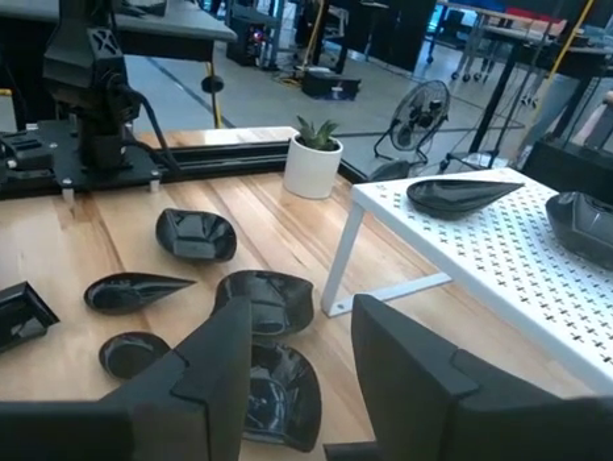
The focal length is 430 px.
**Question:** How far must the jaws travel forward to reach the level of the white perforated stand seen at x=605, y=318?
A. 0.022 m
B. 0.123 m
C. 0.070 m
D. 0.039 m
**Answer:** B. 0.123 m

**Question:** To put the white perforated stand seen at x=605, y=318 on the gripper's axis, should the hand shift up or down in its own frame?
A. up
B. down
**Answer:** B. down

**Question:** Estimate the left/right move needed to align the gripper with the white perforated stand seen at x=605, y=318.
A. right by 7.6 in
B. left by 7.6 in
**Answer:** A. right by 7.6 in

